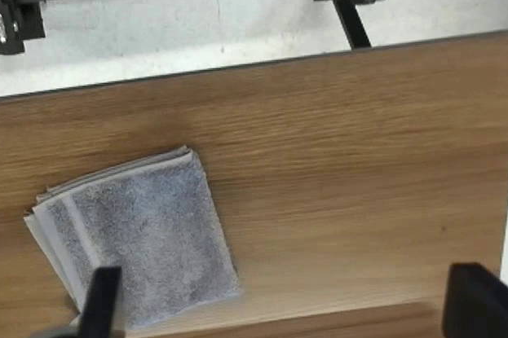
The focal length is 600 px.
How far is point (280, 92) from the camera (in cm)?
56.0
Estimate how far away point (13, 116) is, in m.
0.556
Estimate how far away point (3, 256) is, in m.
0.617
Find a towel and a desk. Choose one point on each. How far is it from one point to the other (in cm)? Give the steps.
Towel: pixel (154, 235), depth ≈ 58.5 cm
Desk: pixel (358, 163), depth ≈ 59.4 cm
Gap in the image plane ≈ 21.4 cm
Depth gap = 59.4 - 58.5 = 0.9 cm
Straight-line distance = √(gap in the image plane² + depth gap²) = √(21.4² + 0.9²) = 21.4 cm
